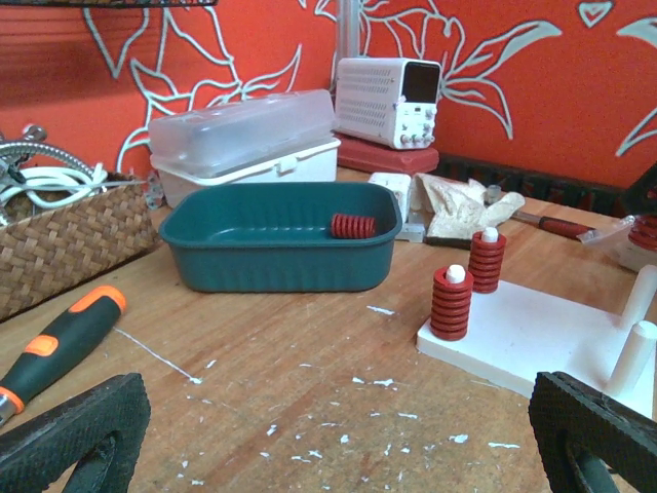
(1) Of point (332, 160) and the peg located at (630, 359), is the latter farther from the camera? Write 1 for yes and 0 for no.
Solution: 0
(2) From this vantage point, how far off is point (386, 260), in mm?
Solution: 391 mm
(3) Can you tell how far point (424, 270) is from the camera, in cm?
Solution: 43.9 cm
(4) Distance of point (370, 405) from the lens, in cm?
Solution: 28.4 cm
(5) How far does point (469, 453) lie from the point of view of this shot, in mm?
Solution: 249 mm
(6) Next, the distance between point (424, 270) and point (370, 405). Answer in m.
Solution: 0.193 m
